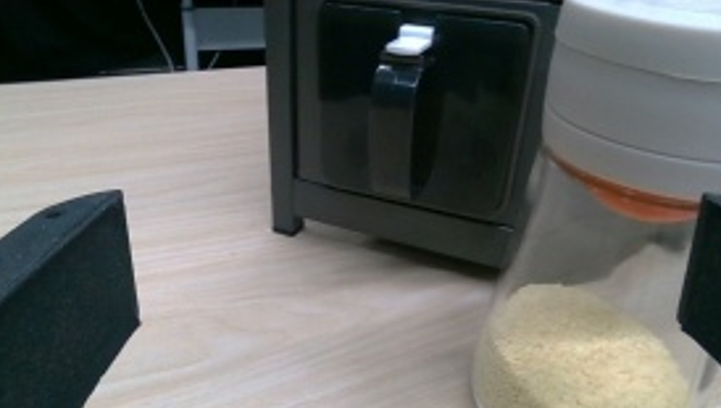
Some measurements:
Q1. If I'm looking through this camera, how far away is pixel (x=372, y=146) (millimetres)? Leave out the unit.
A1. 187

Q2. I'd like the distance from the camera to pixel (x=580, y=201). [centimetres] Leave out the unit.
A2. 12.1

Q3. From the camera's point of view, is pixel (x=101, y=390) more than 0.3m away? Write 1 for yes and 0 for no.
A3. 0

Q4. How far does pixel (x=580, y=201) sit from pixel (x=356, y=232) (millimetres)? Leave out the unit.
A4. 156

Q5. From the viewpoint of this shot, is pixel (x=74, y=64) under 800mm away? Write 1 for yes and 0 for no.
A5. 0

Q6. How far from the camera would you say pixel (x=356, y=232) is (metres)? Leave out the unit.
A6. 0.268

